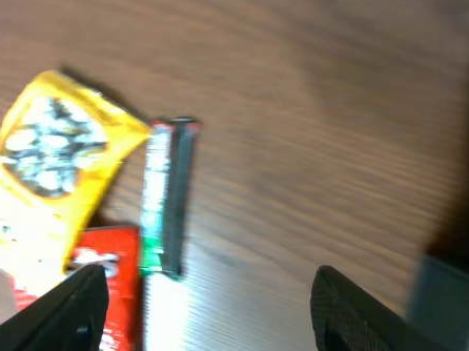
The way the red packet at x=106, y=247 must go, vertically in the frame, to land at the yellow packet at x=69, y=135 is up.
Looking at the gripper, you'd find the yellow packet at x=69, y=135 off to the left in this shot.
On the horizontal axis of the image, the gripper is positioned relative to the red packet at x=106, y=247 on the right.
